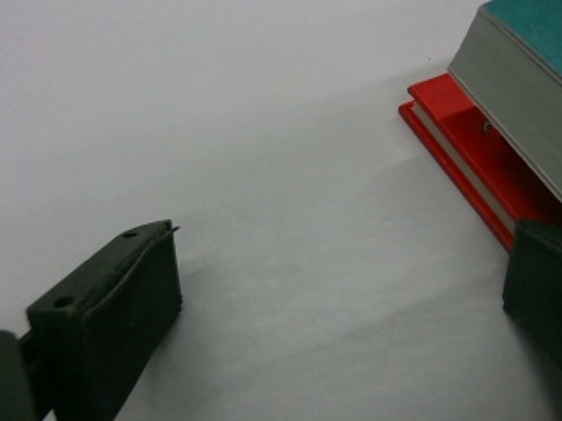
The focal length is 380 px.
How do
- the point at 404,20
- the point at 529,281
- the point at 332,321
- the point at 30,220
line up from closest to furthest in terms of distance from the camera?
the point at 529,281 < the point at 332,321 < the point at 30,220 < the point at 404,20

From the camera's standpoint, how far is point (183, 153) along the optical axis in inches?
4.93

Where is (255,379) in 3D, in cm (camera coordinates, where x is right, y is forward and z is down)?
(-0.6, 9.2, 4.1)

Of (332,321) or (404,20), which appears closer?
(332,321)

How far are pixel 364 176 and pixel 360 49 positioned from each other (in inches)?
2.26

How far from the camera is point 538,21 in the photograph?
0.076m

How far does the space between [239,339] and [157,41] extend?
11.9 centimetres

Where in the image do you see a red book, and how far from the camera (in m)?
(476, 149), 0.104 m

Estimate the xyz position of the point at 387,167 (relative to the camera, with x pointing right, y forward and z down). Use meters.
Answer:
(0.033, 0.117, -0.013)

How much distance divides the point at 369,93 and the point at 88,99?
0.099 meters

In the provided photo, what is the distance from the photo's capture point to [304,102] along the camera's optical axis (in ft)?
0.433

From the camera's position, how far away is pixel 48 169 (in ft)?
0.412

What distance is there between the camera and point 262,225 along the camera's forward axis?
111 millimetres

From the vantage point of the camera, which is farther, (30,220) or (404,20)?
(404,20)

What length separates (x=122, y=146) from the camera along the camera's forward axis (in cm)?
12.8

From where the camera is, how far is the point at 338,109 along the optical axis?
0.129m

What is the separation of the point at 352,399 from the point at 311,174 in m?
0.063

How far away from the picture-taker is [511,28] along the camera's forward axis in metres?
0.076
